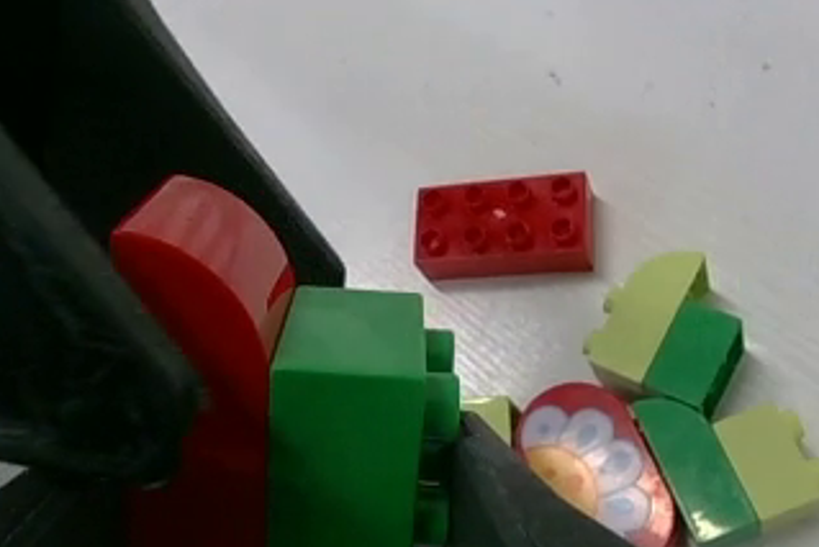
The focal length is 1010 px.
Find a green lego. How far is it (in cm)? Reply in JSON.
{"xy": [365, 391], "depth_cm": 12.0}
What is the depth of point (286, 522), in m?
0.127
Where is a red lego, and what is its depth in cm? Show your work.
Pixel: (525, 224)
Edges: (418, 231), (592, 221)
Size in pixels = sqrt((592 - 418)**2 + (231 - 221)**2) = 174 px
Actual size ~ 6.3 cm
Depth = focal length * actual size / size in pixels = 1010 * 6.3 / 174 = 36.6 cm
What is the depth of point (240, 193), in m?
0.178
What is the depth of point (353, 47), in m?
0.441
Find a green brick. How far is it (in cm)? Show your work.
Pixel: (702, 350)
Edges: (678, 399), (719, 311)
Size in pixels = sqrt((719 - 678)**2 + (399 - 311)**2) = 97 px
Actual size ~ 3.1 cm
Depth = focal length * actual size / size in pixels = 1010 * 3.1 / 97 = 32.3 cm
